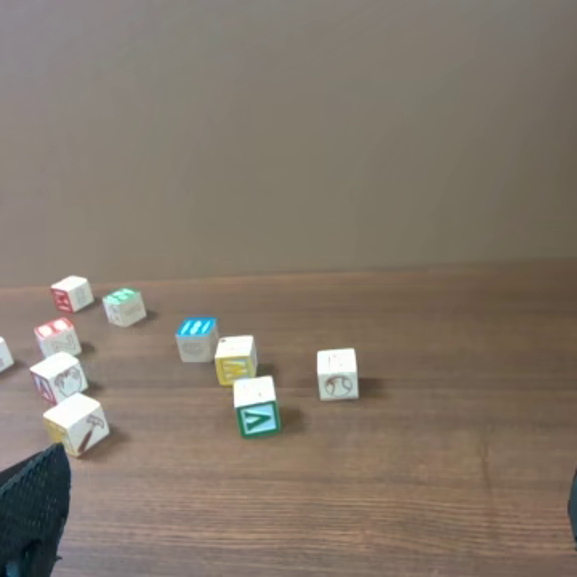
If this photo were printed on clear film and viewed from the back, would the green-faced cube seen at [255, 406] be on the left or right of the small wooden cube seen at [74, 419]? left
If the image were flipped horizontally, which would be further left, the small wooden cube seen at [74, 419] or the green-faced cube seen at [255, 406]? the green-faced cube
